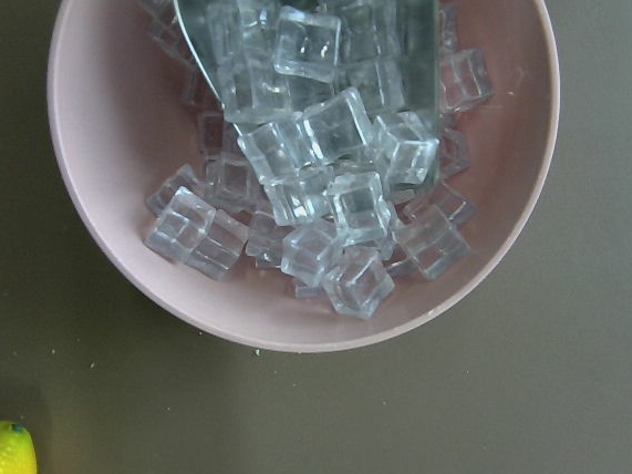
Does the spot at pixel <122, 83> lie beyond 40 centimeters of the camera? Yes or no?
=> No.
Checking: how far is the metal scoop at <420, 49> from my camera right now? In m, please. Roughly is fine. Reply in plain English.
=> Along the camera's viewing axis, the metal scoop at <420, 49> is 0.21 meters out.
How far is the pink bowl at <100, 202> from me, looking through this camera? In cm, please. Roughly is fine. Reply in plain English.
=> The pink bowl at <100, 202> is at a depth of 21 centimeters.
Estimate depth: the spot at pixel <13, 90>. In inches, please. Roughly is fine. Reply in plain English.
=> Relative to the camera, the spot at pixel <13, 90> sits at a depth of 11 inches.
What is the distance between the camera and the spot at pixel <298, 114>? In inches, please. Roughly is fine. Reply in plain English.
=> Seen from the camera, the spot at pixel <298, 114> lies at a depth of 8 inches.
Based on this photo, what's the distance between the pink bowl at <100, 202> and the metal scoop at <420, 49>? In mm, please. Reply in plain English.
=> The real-world distance between the pink bowl at <100, 202> and the metal scoop at <420, 49> is approximately 145 millimeters.
